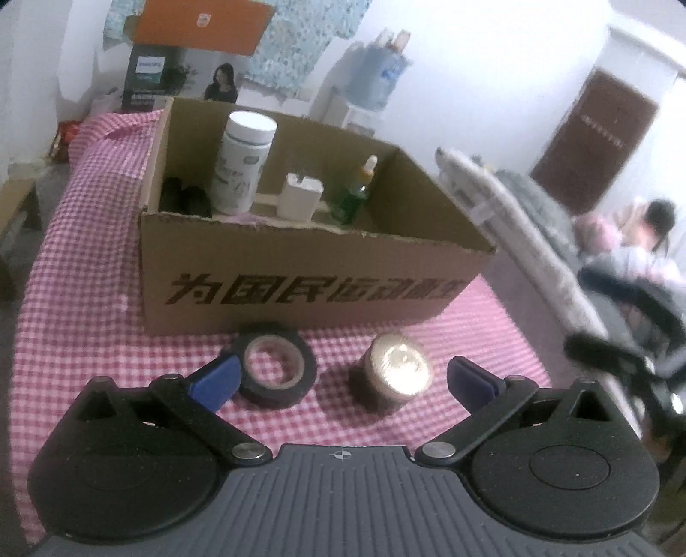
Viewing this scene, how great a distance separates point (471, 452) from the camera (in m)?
0.063

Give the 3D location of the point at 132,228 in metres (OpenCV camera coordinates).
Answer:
(-0.203, -0.052, 0.256)

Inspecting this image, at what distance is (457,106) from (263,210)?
215.2cm

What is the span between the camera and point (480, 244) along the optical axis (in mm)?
309

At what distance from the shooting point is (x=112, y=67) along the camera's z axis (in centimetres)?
100.4

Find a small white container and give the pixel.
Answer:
[299, 196]

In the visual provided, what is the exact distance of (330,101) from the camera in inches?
65.77

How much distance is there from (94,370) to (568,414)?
0.815 feet

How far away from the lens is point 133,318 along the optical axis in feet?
0.663

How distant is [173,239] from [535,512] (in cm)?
17.8

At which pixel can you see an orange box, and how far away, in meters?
(201, 23), 0.683 meters

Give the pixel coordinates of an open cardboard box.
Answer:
(299, 274)

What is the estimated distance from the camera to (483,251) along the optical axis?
305 mm

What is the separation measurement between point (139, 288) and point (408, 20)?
6.517 ft

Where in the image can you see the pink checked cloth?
(86, 265)

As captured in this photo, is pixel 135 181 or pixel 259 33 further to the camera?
pixel 259 33

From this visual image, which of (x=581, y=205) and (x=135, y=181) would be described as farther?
(x=581, y=205)

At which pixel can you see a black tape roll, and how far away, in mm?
[274,368], 226 mm

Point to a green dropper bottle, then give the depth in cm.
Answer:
[356, 192], 37.6 cm

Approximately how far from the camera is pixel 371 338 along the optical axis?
296 millimetres

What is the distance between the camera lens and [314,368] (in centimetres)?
23.3

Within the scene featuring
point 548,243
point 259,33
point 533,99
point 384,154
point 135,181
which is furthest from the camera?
point 533,99

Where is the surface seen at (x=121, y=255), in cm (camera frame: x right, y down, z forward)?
(-19.4, -2.4, 23.1)
